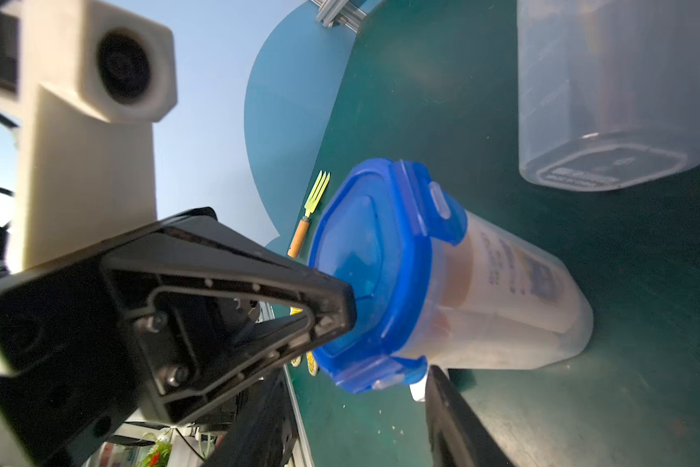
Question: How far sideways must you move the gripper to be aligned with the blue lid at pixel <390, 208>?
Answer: Right by 0.5in.

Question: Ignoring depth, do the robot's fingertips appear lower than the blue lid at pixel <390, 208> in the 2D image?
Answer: Yes.

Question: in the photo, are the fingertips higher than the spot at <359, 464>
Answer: Yes.

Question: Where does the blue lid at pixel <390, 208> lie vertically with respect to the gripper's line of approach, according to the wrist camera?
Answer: Up by 2.0in.

